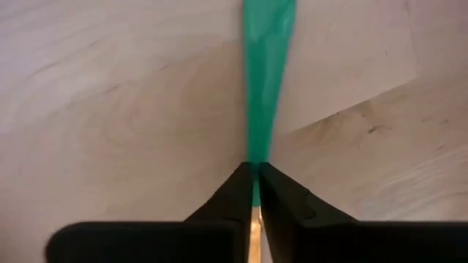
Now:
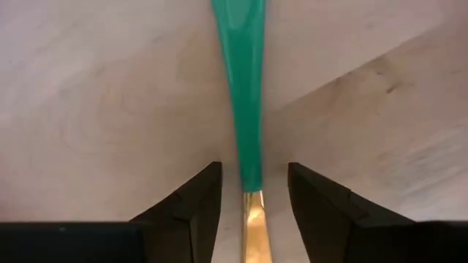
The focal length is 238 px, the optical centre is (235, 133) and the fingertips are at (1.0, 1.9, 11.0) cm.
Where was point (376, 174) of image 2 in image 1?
[354, 203]
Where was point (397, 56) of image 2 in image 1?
[380, 102]
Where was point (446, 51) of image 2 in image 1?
[421, 102]
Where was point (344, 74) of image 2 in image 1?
[336, 112]
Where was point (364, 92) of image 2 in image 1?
[349, 131]
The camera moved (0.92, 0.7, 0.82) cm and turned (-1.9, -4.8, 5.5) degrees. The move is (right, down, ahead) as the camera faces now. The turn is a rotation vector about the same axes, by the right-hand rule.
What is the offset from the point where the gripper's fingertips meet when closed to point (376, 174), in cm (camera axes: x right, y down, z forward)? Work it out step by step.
Same point in image 1: (354, 203)
Lens distortion: small, but the point shifts too little to triangulate reliably
Estimated depth ≈ 11.5 cm
Right of the camera = (x − centre x) × depth / focal length = (376 − 235) × 11.5 / 238 = 6.8 cm
Down from the camera = (y − centre y) × depth / focal length = (174 − 133) × 11.5 / 238 = 2.0 cm
Offset = (right, down, depth) − fingertips = (6.8, 2.0, 11.5) − (1.0, 1.9, 11.0) = (5.8, 0.1, 0.5) cm
If I closed now, would that point be between the fingertips? no
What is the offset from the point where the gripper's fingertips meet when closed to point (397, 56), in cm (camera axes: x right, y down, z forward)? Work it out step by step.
Same point in image 1: (380, 102)
Lens distortion: small
With the camera's turn undone = (380, 102) rotated by (1.9, 4.8, -5.5) degrees = (405, 76)
Disparity in y = 76 − 56 = 20 px
Pixels from centre = 76 − 133 = -57 px
Depth = (focal length × move down − pixels from centre × move ahead) / disparity = (238 × 0.7 − (-57) × 0.82) / 20 = (166.6 − (-46.74)) / 20 = 213.34 / 20 = 10.7 cm
Right of the camera = (x − centre x) × depth / focal length = (397 − 235) × 10.7 / 238 = 7.3 cm
Down from the camera = (y − centre y) × depth / focal length = (56 − 133) × 10.7 / 238 = -3.5 cm
Offset = (right, down, depth) − fingertips = (7.3, -3.5, 10.7) − (1.0, 1.9, 11.0) = (6.3, -5.4, -0.3) cm
If I closed now, would that point be between the fingertips? no
